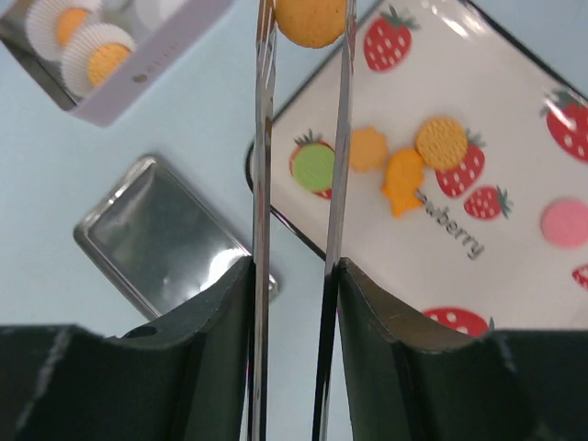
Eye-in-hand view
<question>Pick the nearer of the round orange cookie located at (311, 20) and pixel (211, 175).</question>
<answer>round orange cookie located at (311, 20)</answer>
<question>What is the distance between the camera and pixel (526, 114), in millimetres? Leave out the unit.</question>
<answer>333</answer>
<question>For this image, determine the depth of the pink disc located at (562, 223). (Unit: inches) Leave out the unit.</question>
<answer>12.9</answer>
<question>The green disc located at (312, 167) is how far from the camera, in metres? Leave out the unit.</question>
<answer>0.340</answer>
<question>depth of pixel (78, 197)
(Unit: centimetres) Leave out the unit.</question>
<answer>36.8</answer>
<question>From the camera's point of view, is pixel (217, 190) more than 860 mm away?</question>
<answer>nope</answer>
